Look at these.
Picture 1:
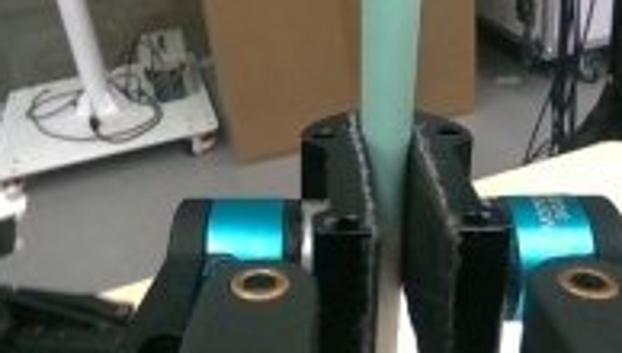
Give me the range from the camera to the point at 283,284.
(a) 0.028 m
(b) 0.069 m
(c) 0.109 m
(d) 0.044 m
b

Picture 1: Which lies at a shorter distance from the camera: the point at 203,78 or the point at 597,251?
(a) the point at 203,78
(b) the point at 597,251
b

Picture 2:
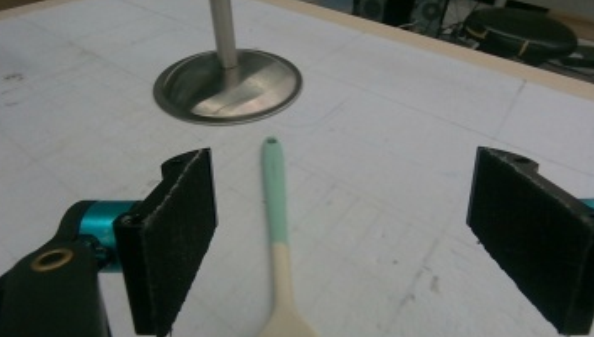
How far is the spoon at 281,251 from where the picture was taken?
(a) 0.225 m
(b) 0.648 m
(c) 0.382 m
a

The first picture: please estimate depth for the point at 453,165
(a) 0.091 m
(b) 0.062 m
a

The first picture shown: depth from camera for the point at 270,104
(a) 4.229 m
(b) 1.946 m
b

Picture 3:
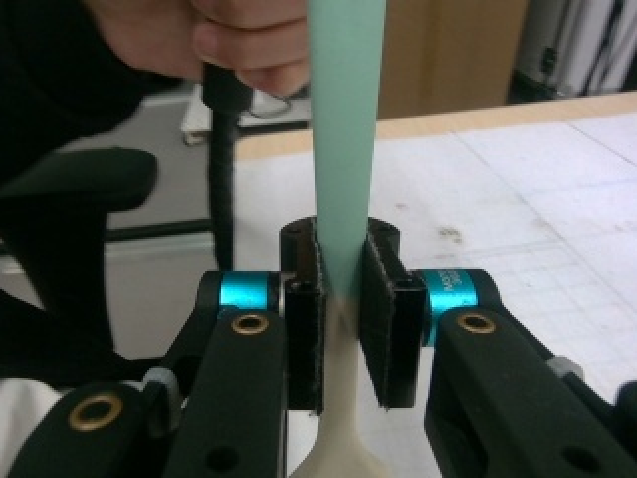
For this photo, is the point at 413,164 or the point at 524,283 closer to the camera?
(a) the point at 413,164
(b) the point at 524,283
b

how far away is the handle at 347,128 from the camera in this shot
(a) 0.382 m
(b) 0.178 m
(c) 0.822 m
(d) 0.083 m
d

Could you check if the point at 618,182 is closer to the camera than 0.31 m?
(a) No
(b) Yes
a

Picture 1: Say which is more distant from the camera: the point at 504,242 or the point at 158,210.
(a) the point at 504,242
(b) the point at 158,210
b

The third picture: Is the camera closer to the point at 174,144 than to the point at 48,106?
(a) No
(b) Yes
a

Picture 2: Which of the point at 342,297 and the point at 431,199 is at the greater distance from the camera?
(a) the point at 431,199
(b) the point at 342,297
a

